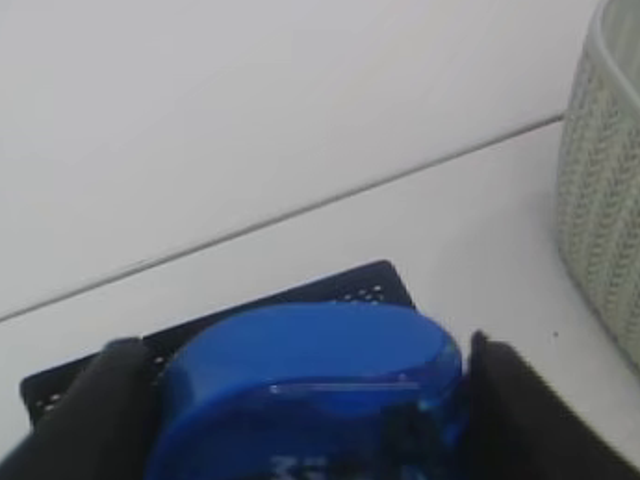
**Question:** depth from camera for the blue pencil sharpener at column 307, row 453
**Answer:** ~10.3 cm

**Question:** How far does point column 32, row 241 lie from the point of view of this shot?
**Answer:** ~30.1 cm

**Question:** closer to camera: point column 132, row 258 or point column 499, row 128?
**Answer:** point column 132, row 258

